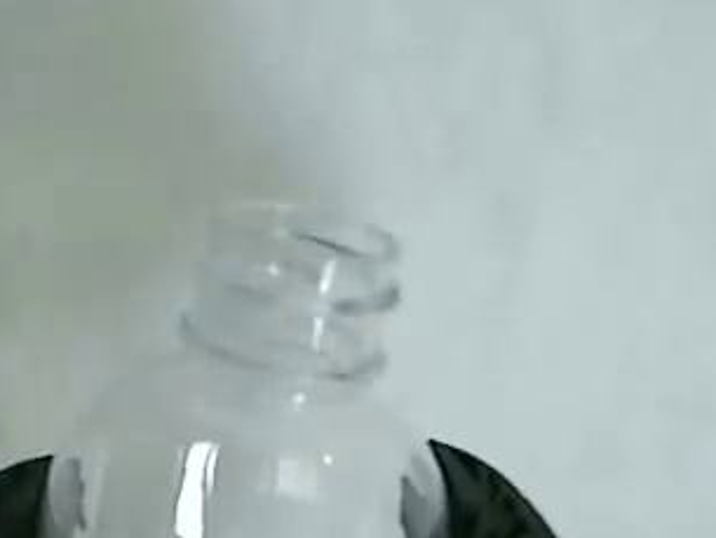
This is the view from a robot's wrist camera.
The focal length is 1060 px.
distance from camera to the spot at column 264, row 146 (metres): 0.139
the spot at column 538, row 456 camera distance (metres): 0.161
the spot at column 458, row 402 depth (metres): 0.156
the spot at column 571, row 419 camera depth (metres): 0.159
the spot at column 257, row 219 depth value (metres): 0.142
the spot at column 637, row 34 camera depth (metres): 0.142
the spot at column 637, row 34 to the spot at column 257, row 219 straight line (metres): 0.054
